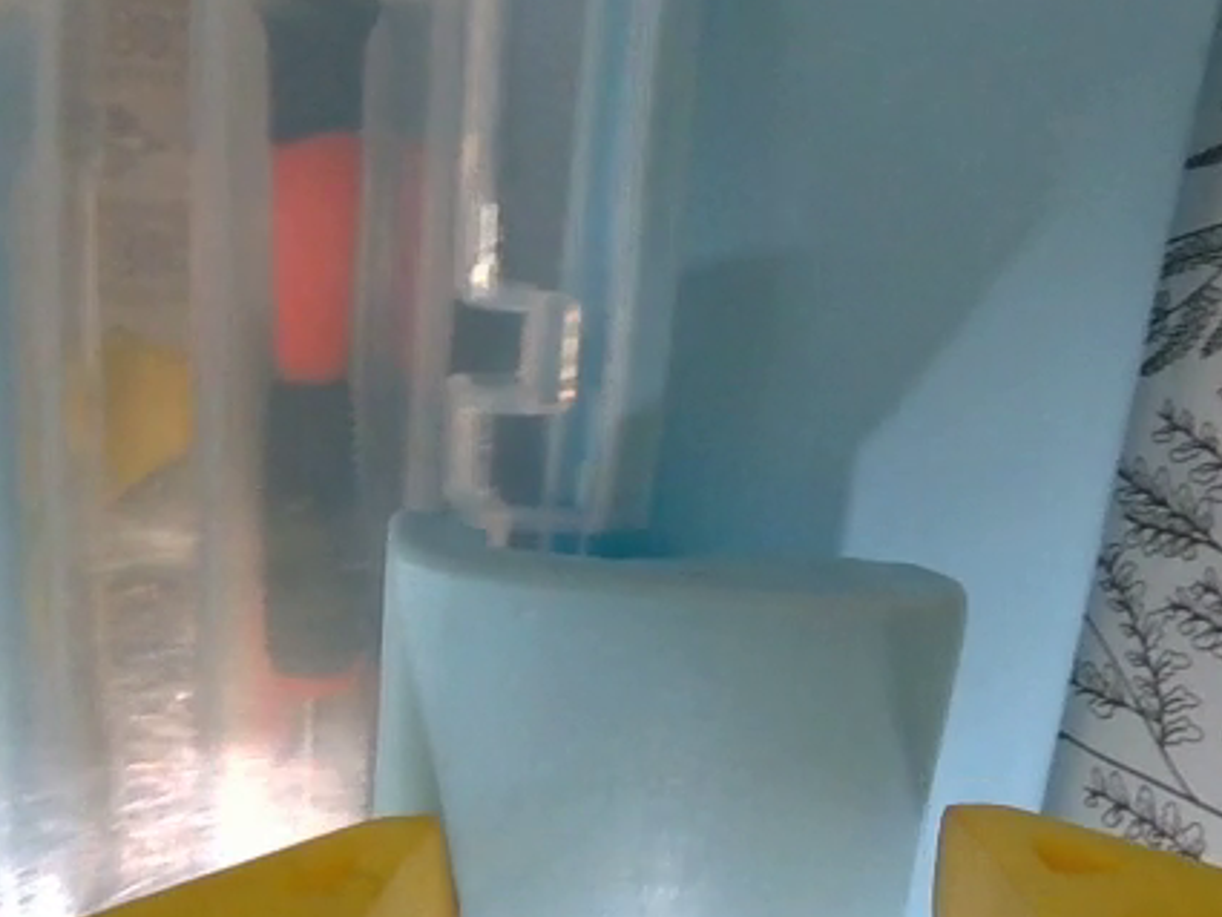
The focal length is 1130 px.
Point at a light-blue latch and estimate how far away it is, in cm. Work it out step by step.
Position in the image: (671, 812)
Opposite edges: (377, 784), (918, 843)
Span in the image = √((918 - 377)² + (843 - 784)²) = 544 px
Real span ≈ 4.7 cm
Distance = focal length × real span / span in the image = 1130 × 4.7 / 544 = 9.8 cm
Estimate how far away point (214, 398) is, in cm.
10.9
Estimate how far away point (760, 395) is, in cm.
11.6
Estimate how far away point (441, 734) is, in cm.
9.3
